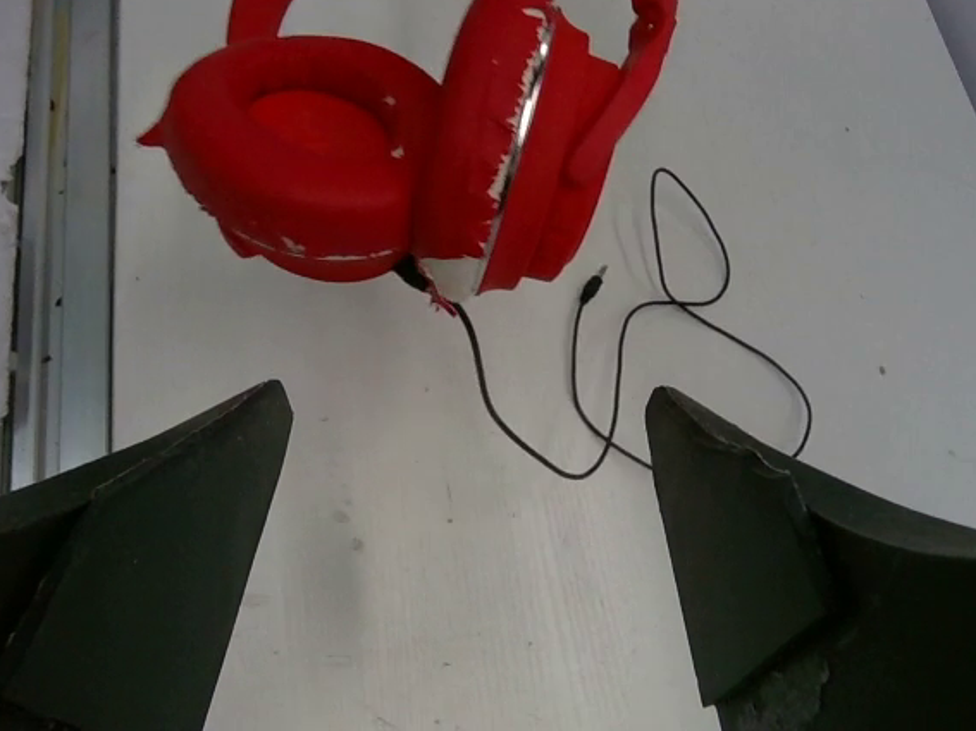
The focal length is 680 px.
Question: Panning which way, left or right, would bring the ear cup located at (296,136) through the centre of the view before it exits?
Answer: left

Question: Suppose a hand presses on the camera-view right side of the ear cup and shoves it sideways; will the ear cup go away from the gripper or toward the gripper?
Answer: away from the gripper

